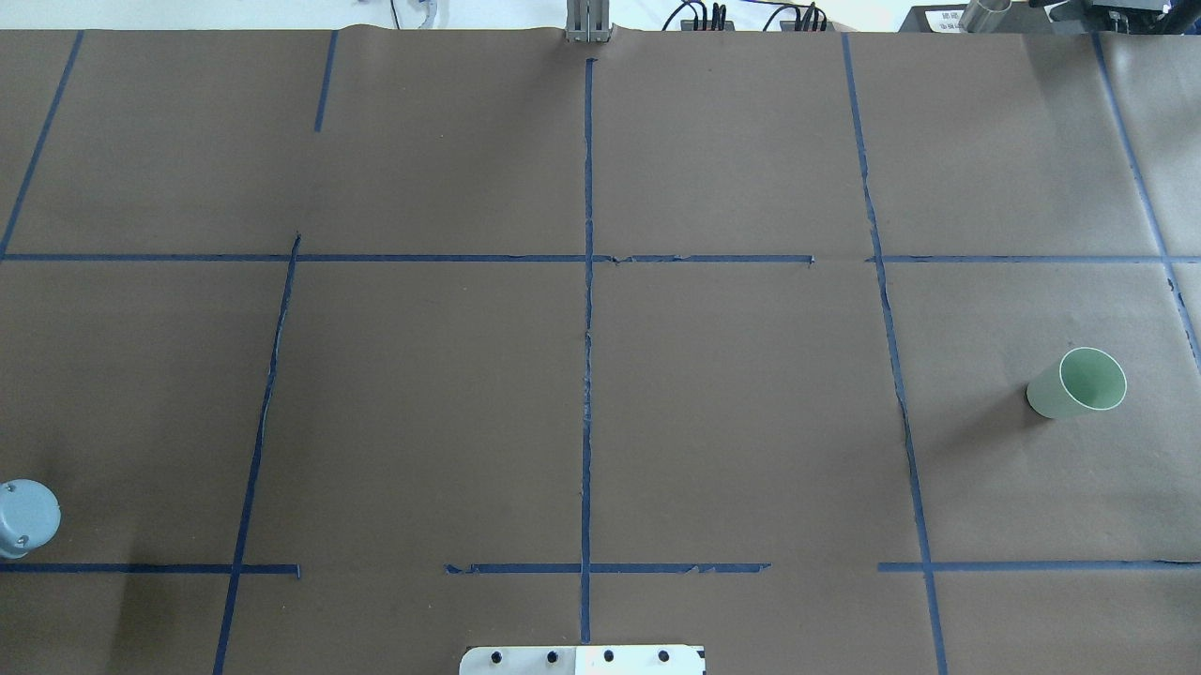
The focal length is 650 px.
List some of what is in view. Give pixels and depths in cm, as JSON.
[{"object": "green plastic cup", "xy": [1086, 380], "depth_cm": 80.2}, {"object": "steel tumbler cup", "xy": [976, 18], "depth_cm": 107.8}, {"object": "aluminium frame post", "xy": [587, 21], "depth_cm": 99.2}]
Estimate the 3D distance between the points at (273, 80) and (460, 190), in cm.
35.4
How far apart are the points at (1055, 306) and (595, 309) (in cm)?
62.2
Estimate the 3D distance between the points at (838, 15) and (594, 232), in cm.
66.3
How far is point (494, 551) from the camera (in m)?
0.761
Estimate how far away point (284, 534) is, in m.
0.764
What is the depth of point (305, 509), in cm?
77.3
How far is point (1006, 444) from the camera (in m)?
0.810
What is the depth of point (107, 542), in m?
0.761
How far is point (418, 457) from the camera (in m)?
0.800
